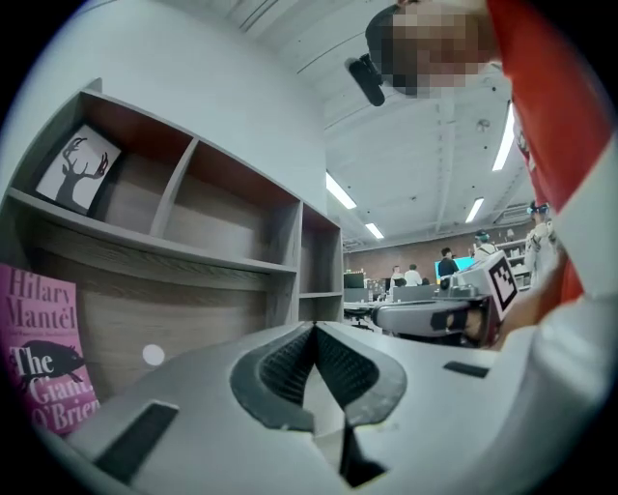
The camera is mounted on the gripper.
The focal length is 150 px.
Query: In terms of distance to the camera, which is greater: the spot at pixel (x=367, y=310) or the spot at pixel (x=221, y=131)? Reply in plain English.
Result: Of the spot at pixel (x=367, y=310) and the spot at pixel (x=221, y=131), the one sitting further away is the spot at pixel (x=367, y=310).
Query: What depth would a depth sensor at the camera report for the spot at pixel (x=368, y=259)? Reply in plain English.
Result: Looking through the camera, the spot at pixel (x=368, y=259) is about 4.78 metres away.
Query: As seen in the photo, which lies farther from the camera: the spot at pixel (x=404, y=184) or the spot at pixel (x=199, y=198)? Reply in plain English.
Result: Between the spot at pixel (x=199, y=198) and the spot at pixel (x=404, y=184), the one that lies farther from the camera is the spot at pixel (x=404, y=184).
Query: Is the spot at pixel (x=262, y=227) nearer the camera than the spot at pixel (x=383, y=165) is? True or false?
Result: true
Query: What is the direct line distance between the spot at pixel (x=404, y=184) and the spot at pixel (x=383, y=165)? Reply in plain English.
Result: The Euclidean distance from the spot at pixel (x=404, y=184) to the spot at pixel (x=383, y=165) measures 0.69 metres.
Query: Please estimate how far the spot at pixel (x=262, y=227) lies from the spot at pixel (x=199, y=198). Reply in plain English.
Result: Straight-line distance, the spot at pixel (x=262, y=227) to the spot at pixel (x=199, y=198): 0.21 metres.
Query: what is distance between the spot at pixel (x=367, y=310) and the spot at pixel (x=221, y=131)
Reply in plain English.
Result: The actual distance between the spot at pixel (x=367, y=310) and the spot at pixel (x=221, y=131) is close to 3.49 metres.
